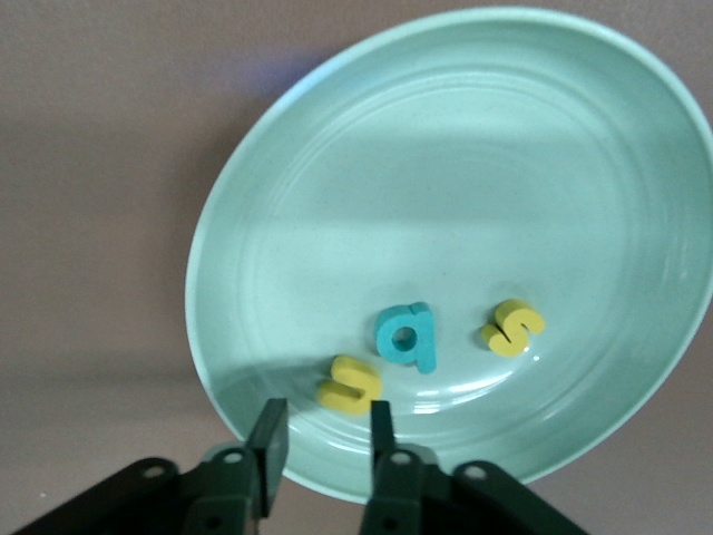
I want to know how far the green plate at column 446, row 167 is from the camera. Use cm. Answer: 16
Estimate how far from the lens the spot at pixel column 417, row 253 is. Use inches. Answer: 7
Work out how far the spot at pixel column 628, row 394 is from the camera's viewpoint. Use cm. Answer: 19
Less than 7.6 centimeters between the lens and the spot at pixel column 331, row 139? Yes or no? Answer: no
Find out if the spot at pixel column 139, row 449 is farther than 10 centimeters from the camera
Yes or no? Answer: yes
